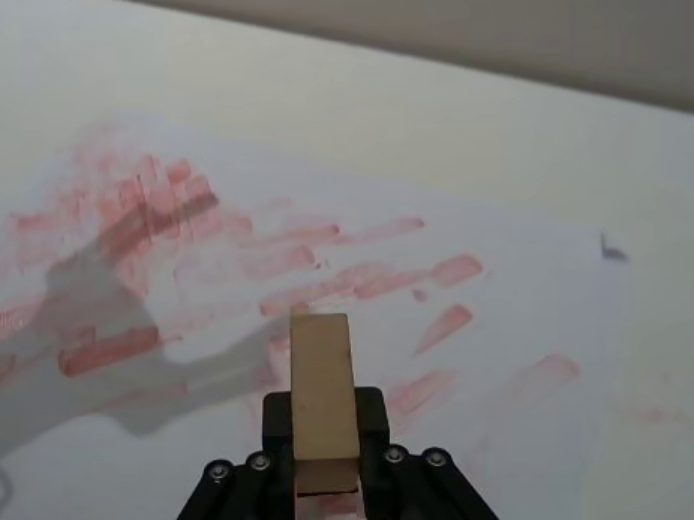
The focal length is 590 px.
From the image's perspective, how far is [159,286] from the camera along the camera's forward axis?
0.259 meters

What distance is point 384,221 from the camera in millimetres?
274

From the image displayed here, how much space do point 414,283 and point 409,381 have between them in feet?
0.148

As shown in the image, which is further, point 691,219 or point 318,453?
point 691,219

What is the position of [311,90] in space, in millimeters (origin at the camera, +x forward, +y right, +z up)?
(332, -21, 96)

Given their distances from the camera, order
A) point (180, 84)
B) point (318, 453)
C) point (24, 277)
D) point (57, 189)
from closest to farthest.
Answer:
point (318, 453) → point (24, 277) → point (57, 189) → point (180, 84)

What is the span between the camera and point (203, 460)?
21.1 centimetres

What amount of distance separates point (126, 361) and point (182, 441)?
0.147 ft

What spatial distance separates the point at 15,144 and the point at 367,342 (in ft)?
0.768

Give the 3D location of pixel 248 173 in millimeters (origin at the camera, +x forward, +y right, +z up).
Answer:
(298, -50, 44)

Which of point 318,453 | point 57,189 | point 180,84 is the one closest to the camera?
point 318,453

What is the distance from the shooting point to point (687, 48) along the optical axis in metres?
0.290

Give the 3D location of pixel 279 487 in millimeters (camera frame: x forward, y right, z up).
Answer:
(144, -17, -56)

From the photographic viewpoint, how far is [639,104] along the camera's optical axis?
0.312 metres

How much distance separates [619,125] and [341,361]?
0.218 meters

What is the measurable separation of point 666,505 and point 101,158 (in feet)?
0.965

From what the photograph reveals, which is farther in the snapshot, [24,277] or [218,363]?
[24,277]

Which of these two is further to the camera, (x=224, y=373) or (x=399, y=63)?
(x=399, y=63)

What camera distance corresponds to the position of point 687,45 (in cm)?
29.0

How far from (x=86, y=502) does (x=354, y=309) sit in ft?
0.406

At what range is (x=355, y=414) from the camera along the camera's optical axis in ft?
0.517

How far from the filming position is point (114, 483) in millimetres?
206

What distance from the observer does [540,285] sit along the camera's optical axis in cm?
24.9
